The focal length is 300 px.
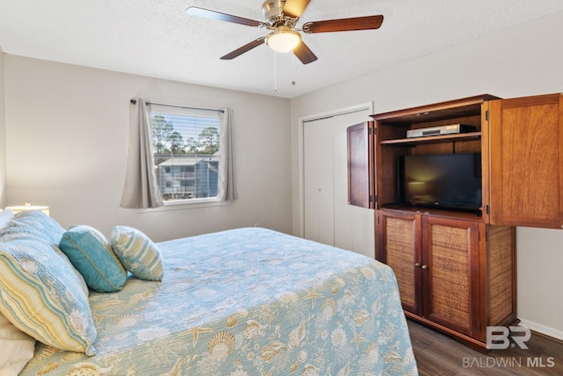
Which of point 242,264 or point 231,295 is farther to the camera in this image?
point 242,264

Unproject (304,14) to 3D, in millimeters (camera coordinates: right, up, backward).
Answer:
(169, 1307, -2245)

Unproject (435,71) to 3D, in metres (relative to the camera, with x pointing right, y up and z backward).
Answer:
(1.54, 1.18, -3.09)

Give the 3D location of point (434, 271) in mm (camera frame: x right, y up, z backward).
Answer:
(1268, -693, -2608)

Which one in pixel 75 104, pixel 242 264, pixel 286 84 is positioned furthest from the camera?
pixel 286 84

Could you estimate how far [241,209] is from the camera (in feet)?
14.4

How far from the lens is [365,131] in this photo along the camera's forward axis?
10.2 feet

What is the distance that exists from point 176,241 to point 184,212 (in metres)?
1.25

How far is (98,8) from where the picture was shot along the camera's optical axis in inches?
80.5

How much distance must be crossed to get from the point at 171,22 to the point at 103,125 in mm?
1628

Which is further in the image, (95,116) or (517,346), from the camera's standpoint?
(95,116)

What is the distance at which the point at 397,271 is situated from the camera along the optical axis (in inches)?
113

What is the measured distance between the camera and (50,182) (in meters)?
3.02

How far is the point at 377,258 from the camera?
10.2 ft

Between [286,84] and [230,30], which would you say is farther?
[286,84]

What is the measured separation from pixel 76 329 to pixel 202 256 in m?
1.21

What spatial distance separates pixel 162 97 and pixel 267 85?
1.38 metres

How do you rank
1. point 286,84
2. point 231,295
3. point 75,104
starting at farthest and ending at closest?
1. point 286,84
2. point 75,104
3. point 231,295

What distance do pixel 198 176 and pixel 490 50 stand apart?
11.2ft

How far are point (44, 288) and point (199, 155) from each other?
3.10 meters

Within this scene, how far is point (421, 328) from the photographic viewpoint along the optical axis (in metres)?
2.69

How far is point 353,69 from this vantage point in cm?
350

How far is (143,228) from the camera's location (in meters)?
3.56
